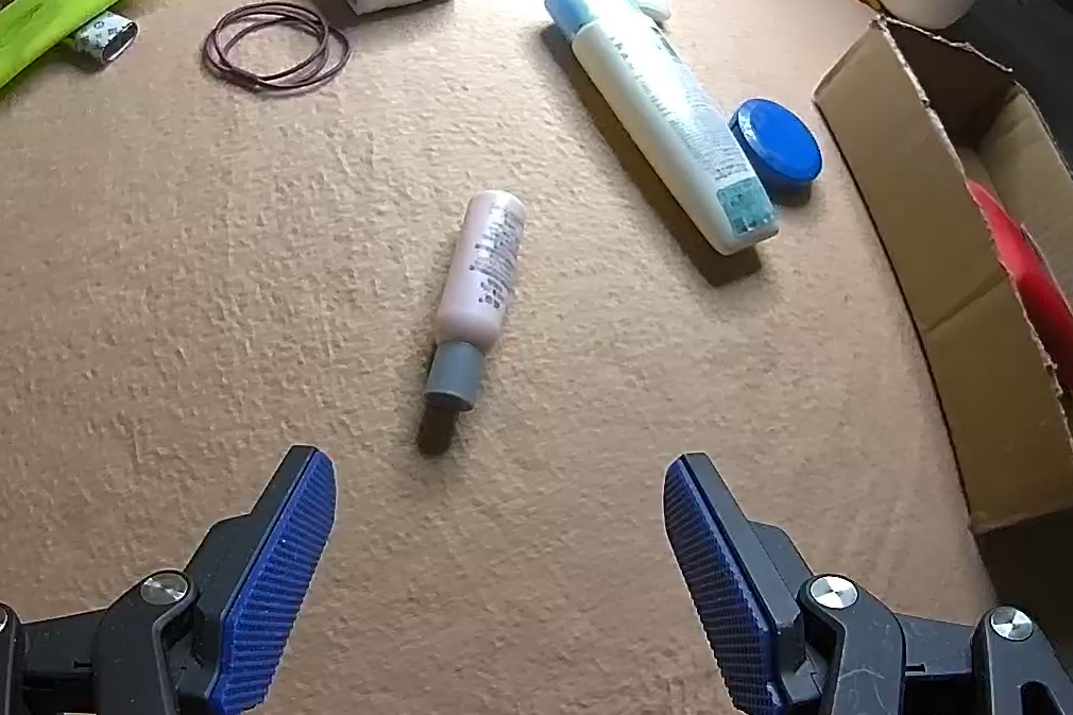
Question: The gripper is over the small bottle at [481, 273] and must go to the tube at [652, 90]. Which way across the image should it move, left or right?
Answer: right

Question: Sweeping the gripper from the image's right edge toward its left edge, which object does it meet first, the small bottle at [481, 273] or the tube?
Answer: the tube

